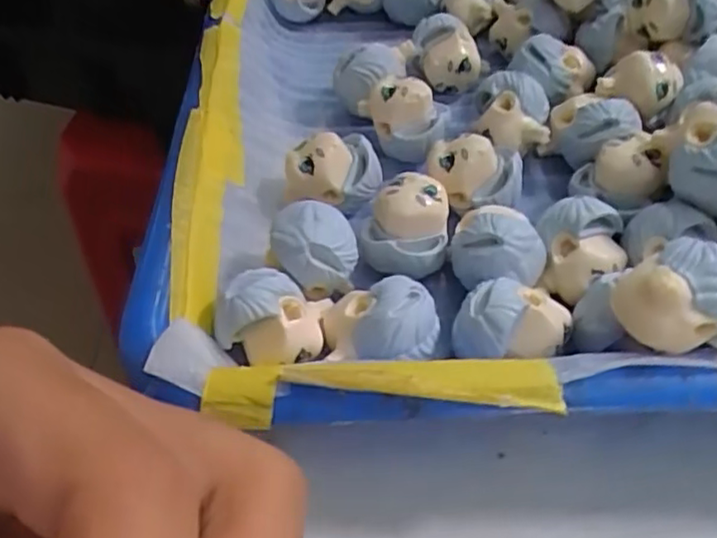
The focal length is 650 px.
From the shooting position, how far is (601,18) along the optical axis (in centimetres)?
22.4

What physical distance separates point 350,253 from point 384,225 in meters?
0.016

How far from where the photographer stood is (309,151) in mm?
189

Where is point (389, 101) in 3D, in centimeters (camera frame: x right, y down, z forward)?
(1.0, -5.1, 20.1)

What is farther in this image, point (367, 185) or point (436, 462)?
point (367, 185)

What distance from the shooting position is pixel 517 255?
0.165 meters

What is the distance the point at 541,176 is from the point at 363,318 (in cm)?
9.0

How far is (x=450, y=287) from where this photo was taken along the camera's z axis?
18.6 cm

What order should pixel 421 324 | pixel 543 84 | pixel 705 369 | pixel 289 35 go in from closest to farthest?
pixel 705 369, pixel 421 324, pixel 543 84, pixel 289 35

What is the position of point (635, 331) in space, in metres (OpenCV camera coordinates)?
(0.057, 0.013, 0.137)

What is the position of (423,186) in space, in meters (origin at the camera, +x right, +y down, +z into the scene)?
(0.017, -0.022, 0.174)

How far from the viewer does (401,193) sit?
0.173m

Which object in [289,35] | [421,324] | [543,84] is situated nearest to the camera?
[421,324]

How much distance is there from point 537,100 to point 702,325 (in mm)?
98

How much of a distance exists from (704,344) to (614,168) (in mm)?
62

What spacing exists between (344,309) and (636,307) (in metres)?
0.064

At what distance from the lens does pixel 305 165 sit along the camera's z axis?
187 millimetres

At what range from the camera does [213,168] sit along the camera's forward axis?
0.189 metres

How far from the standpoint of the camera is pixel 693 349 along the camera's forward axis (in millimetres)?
136

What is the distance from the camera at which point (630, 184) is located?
0.181 meters

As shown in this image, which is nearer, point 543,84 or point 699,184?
point 699,184

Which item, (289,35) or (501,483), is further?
(289,35)
